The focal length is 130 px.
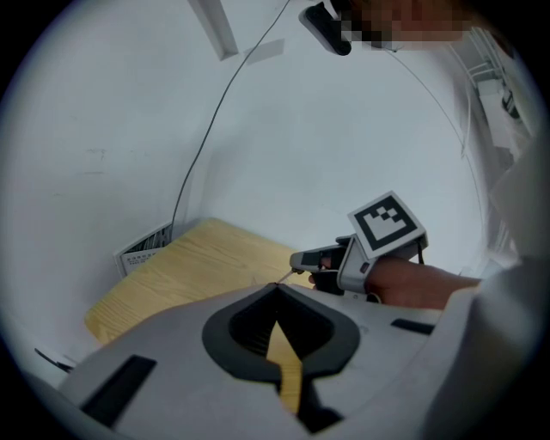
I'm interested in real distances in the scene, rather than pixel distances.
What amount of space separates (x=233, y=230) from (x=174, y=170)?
1.165ft

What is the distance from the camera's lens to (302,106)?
1.537 feet

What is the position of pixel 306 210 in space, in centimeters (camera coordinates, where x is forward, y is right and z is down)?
(62.2, 14.7, -4.2)

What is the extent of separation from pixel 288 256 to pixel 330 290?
0.403m

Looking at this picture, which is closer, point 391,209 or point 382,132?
point 391,209

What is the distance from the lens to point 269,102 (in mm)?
462

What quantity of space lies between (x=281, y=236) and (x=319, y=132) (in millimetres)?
533

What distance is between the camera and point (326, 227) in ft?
2.124

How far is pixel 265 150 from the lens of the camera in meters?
0.535

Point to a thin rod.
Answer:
(283, 278)

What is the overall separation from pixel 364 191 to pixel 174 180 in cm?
86.5

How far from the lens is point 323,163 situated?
550 millimetres

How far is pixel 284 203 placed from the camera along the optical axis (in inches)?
24.00

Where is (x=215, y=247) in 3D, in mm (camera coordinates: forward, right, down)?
(430, -216, 97)

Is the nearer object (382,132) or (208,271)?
(208,271)

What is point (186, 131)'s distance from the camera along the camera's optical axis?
36.0 cm

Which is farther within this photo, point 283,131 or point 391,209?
point 283,131

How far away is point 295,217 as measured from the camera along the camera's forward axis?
0.632 meters
